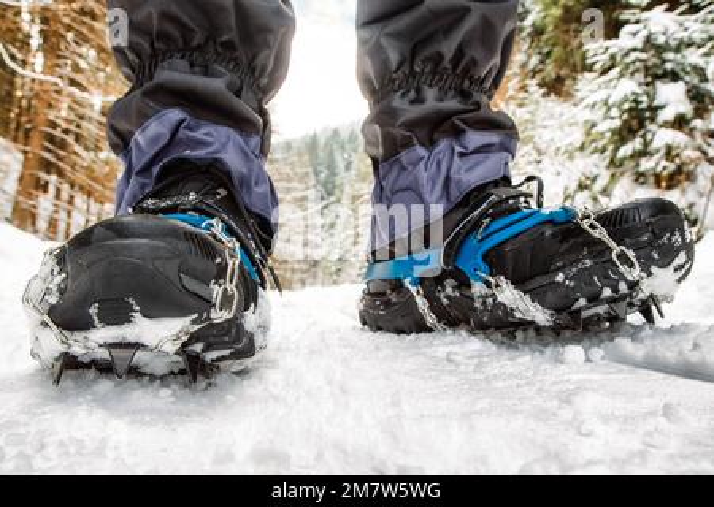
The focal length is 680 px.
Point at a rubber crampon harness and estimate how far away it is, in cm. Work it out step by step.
Position in the image: (486, 241)
Endpoints: (365, 276), (603, 228)
Apparent span = sqrt((603 - 365)^2 + (276 - 228)^2) = 243 px
Physical span: about 18.3 cm
Depth = focal length * physical span / apparent span = 680 * 18.3 / 243 = 51.2 cm
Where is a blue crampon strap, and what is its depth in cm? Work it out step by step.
Position in the image: (468, 249)
Endpoints: (368, 281), (575, 211)
Apparent span = sqrt((575 - 368)^2 + (281 - 211)^2) = 219 px
Physical span: about 16.2 cm
Depth = focal length * physical span / apparent span = 680 * 16.2 / 219 = 50.3 cm
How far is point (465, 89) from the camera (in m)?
0.594
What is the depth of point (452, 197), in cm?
55.6
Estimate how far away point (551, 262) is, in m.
0.461
